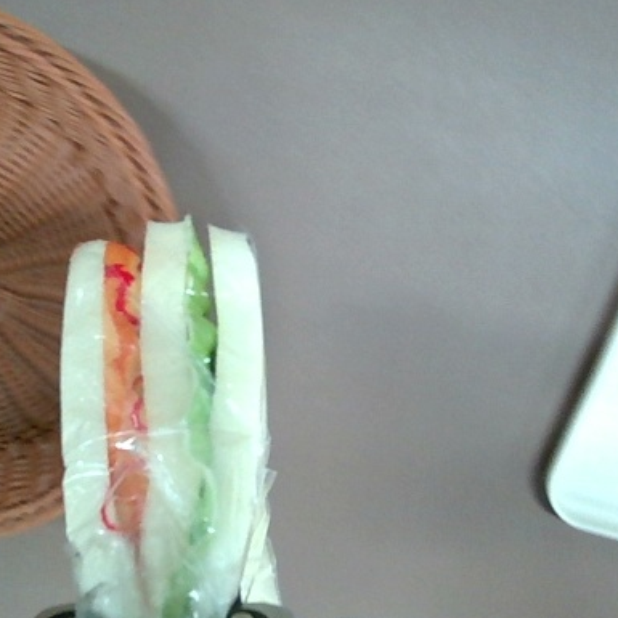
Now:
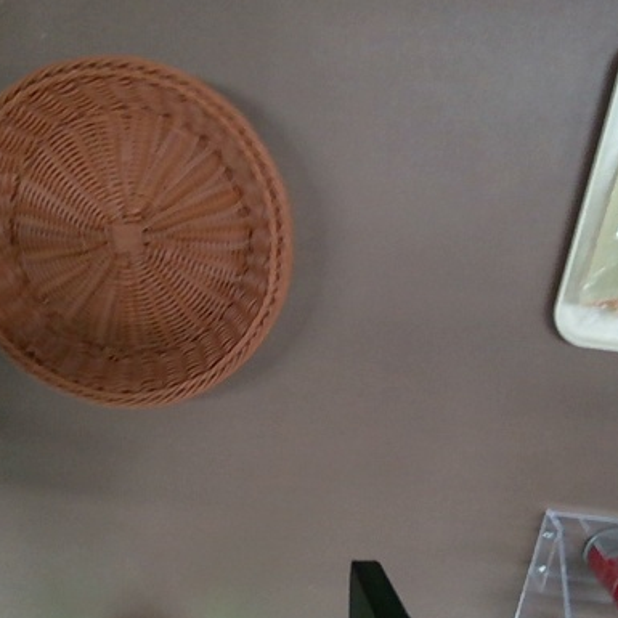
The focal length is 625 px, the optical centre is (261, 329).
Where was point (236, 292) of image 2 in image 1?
hidden
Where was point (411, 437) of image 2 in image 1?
[325, 612]
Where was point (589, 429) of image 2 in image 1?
out of view
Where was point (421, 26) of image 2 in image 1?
[427, 42]
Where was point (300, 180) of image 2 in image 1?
hidden
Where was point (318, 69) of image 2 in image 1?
[267, 77]
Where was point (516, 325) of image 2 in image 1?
[491, 483]
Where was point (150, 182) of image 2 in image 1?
out of view
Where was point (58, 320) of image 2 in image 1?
out of view
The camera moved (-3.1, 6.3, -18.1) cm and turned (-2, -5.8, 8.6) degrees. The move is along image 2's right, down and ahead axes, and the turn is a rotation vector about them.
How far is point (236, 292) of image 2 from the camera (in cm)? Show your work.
Same point in image 1: hidden, so can't triangulate
Depth ≈ 55.7 cm
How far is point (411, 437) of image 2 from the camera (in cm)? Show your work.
Same point in image 1: (325, 612)
Lens distortion: small
With the camera's turn undone = (325, 612) rotated by (2, 5.8, -8.6) degrees = (429, 574)
Shift in y = 574 - 437 = 137 px
Pixels from centre = 574 - 329 = 245 px
Depth = (focal length * move down - pixels from centre * move ahead) / shift = (625 * 6.3 - 245 * (-18.1)) / 137 = (3937.5 - (-4434.5)) / 137 = 8372 / 137 = 61.1 cm
